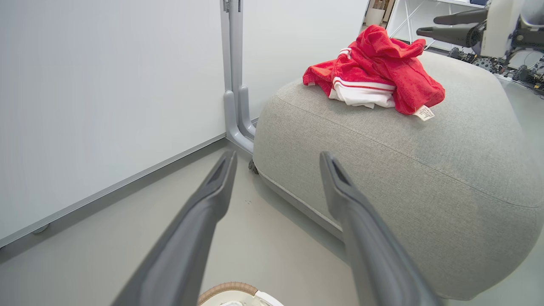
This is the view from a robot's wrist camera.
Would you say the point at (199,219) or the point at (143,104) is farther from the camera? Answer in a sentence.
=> The point at (143,104) is the more distant one.
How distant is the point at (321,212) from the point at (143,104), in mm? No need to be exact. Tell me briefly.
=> About 502 millimetres.
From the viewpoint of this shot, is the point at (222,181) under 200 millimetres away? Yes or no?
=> Yes.
